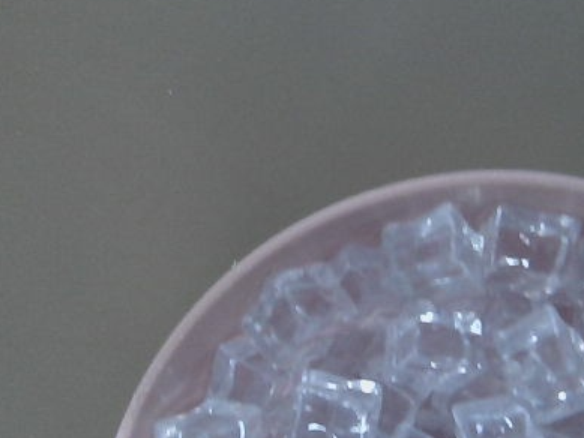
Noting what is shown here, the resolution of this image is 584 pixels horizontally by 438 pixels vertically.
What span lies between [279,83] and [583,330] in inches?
6.33

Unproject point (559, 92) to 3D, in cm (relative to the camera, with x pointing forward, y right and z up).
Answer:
(28.4, 10.9, 5.2)

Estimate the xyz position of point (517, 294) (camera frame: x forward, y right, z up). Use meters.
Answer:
(0.195, 0.064, -0.022)

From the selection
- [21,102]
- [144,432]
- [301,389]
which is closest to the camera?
[144,432]

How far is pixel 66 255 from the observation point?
0.288 meters

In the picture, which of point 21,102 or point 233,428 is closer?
point 233,428

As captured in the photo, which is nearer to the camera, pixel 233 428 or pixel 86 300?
pixel 233 428

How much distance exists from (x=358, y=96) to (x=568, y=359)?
0.145 meters

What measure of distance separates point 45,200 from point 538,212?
0.199 metres

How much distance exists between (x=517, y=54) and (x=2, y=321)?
23.6cm

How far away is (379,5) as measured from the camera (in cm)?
30.0

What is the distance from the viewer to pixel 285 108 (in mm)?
293

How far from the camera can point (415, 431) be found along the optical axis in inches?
7.93

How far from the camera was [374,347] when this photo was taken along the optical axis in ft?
0.676

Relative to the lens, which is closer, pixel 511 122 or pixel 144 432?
pixel 144 432

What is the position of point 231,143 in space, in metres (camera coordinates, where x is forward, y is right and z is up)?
(0.292, -0.025, 0.031)

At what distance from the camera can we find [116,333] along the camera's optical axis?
0.278 m

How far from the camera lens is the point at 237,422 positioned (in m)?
0.194

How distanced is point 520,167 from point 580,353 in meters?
0.107

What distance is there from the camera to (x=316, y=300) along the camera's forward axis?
19.9 cm

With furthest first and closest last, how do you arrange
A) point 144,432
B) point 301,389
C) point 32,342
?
point 32,342 > point 301,389 > point 144,432

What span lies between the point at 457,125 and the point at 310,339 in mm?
127

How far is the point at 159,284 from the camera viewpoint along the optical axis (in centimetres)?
28.1
